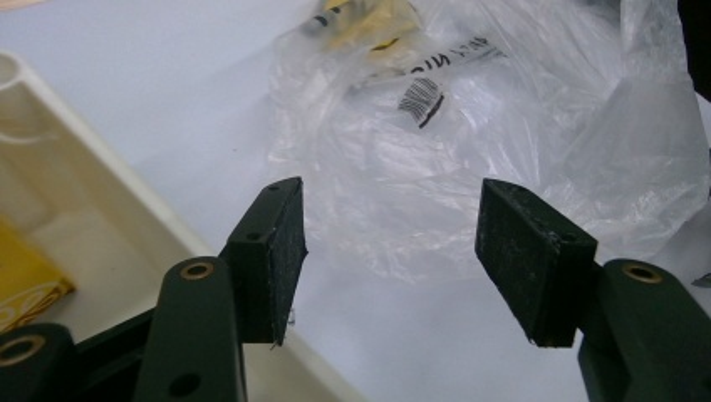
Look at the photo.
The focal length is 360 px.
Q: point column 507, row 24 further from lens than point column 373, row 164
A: Yes.
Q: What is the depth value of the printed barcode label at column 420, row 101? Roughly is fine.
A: 26 centimetres.
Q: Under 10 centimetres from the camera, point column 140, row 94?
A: No.
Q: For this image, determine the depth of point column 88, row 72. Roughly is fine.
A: 22 centimetres.
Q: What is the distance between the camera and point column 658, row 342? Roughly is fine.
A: 5 centimetres.
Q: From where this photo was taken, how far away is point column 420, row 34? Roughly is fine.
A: 30 centimetres.
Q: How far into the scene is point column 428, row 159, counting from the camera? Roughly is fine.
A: 21 centimetres.
